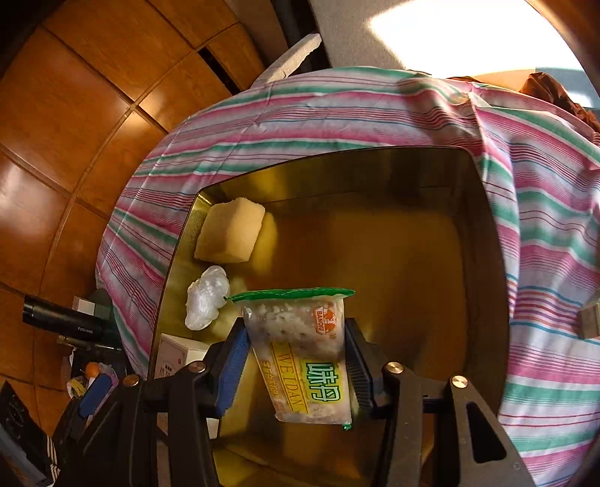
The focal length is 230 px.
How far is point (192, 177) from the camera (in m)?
0.362
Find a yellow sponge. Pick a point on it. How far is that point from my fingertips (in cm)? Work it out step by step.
Where the fingertips would meet: pixel (296, 325), depth ≈ 12.9 cm
Yellow sponge: pixel (230, 230), depth ≈ 21.5 cm
Ahead = object depth - fingertip depth = 21.5 - 12.9 = 8.6 cm
Right of the fingertips ≈ -6.4 cm
Down from the fingertips ≈ -6.6 cm
Total distance = √(ahead² + right² + down²) = √(8.6² + (-6.4)² + (-6.6)²) = 12.6 cm
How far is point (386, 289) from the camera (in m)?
0.169
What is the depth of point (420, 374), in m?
0.135
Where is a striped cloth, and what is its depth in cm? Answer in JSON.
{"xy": [388, 114], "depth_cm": 22.8}
